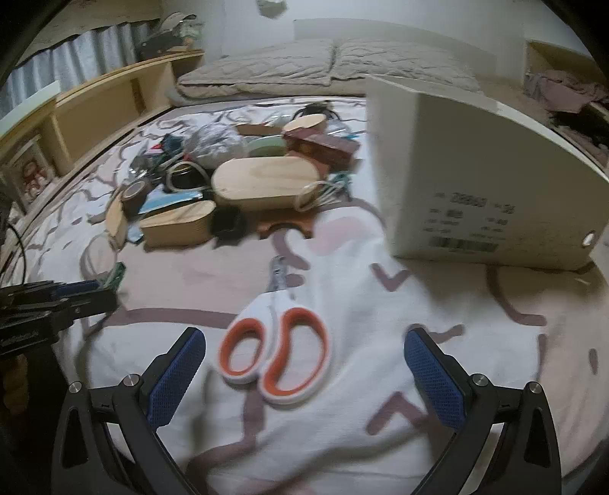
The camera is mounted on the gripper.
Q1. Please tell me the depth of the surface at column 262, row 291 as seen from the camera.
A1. Around 14.4cm.

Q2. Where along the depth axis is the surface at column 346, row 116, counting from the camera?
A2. Around 37.1cm.

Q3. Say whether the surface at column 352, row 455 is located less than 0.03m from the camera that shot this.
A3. No.

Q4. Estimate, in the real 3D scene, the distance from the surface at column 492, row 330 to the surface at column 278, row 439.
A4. Around 13.7cm.

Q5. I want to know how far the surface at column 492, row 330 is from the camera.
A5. Around 10.6cm.

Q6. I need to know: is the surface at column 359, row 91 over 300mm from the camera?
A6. Yes.

